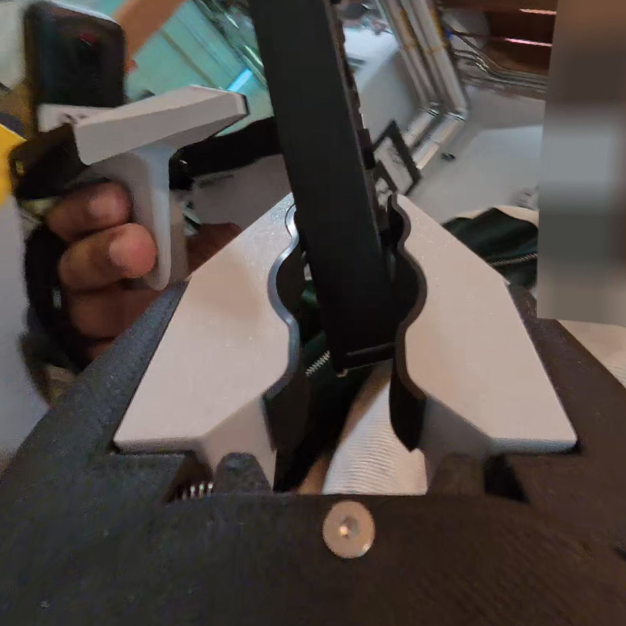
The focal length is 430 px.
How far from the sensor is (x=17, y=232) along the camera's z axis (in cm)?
42.1

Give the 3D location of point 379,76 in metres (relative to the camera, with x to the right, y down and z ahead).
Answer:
(0.513, -1.790, 2.935)

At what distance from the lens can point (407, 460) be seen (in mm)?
285

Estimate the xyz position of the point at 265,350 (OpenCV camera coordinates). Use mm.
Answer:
(-8, 6, 81)

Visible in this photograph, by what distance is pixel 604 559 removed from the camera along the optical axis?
50mm

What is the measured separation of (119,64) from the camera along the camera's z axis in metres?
0.222

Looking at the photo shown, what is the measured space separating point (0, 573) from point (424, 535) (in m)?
0.049

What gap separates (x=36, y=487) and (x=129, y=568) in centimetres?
2.1

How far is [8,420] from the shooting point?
23.7cm

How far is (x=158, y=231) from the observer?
0.144 m

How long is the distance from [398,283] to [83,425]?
0.232 ft

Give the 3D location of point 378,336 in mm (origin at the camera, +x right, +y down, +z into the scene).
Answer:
(18, 5, 114)

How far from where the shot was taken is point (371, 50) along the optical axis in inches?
120.41

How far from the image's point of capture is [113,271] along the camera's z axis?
162 mm

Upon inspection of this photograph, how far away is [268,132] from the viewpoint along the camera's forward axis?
0.168 metres
